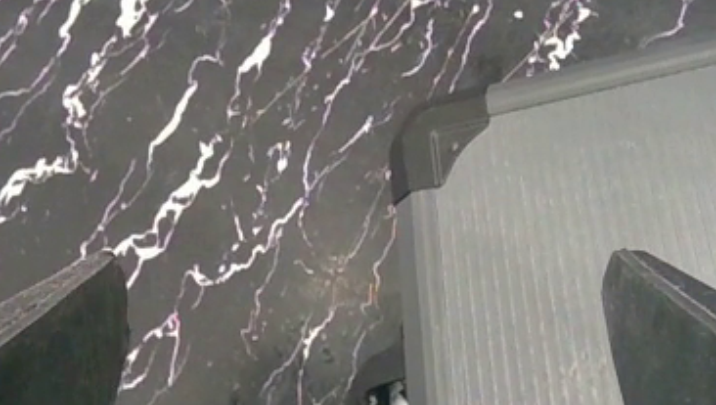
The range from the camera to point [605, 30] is 45.5cm.
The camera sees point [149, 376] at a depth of 48.5cm.
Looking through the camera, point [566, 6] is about 46.9cm away.
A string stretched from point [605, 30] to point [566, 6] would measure 2.8cm.
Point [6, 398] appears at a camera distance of 10.3cm.
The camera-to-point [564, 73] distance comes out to 34.4cm.
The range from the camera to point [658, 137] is 31.5cm.
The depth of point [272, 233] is 48.9cm.
